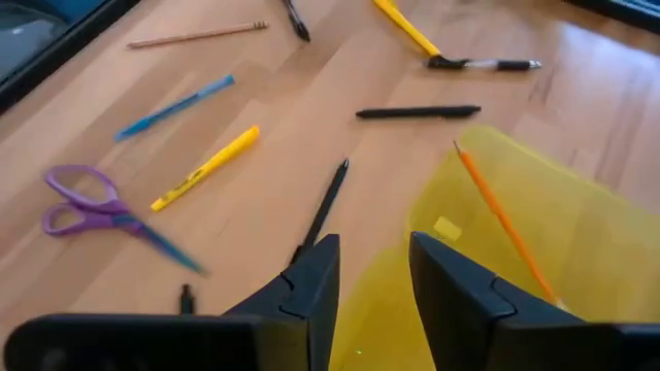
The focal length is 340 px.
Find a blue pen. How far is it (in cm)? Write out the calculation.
Pixel: (175, 107)
Edge pixels: (116, 138), (233, 78)
Size in the image = √((233 - 116)² + (138 - 78)²) = 131 px
Physical size ≈ 15.2 cm
Distance from the camera = focal length × physical size / size in the image = 340 × 15.2 / 131 = 39.5 cm
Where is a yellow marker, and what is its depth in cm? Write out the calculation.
Pixel: (206, 168)
Edge pixels: (155, 211), (259, 129)
Size in the image = √((259 - 155)² + (211 - 129)²) = 132 px
Physical size ≈ 13.8 cm
Distance from the camera = focal length × physical size / size in the image = 340 × 13.8 / 132 = 35.5 cm
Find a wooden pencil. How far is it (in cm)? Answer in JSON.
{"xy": [195, 36], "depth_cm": 44.1}
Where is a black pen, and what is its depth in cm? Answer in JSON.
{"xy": [329, 201], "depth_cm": 34.4}
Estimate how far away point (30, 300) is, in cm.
31.1
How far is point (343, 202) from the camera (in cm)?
34.9
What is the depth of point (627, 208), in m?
0.346
